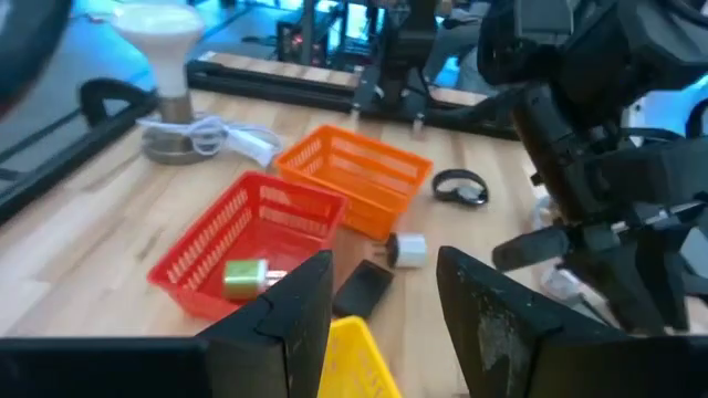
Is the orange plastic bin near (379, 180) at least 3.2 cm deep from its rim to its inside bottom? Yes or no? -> Yes
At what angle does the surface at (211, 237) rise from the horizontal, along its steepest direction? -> 81 deg
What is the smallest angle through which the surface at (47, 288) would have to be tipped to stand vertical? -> 90 deg
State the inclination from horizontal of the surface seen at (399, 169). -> 79 deg
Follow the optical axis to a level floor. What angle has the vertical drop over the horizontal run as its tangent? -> 40 deg
